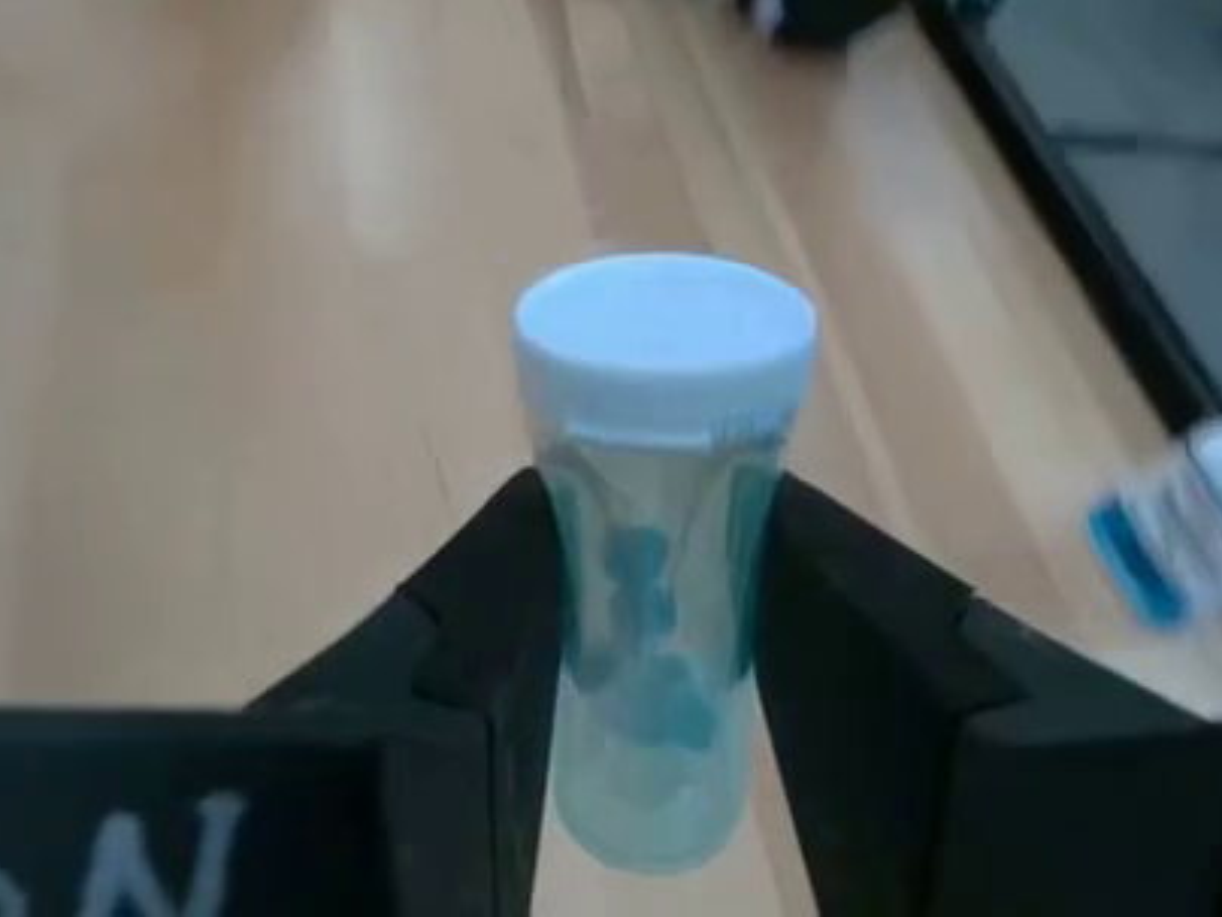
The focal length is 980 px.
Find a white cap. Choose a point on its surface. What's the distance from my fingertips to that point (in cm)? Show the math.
Where the fingertips would meet: at (656, 527), depth ~ 10.9 cm
White cap: at (666, 340), depth ~ 8.1 cm
Forward = object depth - fingertip depth = 8.1 - 10.9 = -2.8 cm
Right of the fingertips ~ -0.2 cm
Down from the fingertips ~ -2.0 cm
Straight-line distance = sqrt(forward**2 + right**2 + down**2) = sqrt((-2.8)**2 + (-0.2)**2 + (-2.0)**2) = 3.4 cm
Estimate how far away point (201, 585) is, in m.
0.258
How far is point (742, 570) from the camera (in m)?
0.090
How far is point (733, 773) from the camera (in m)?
0.099
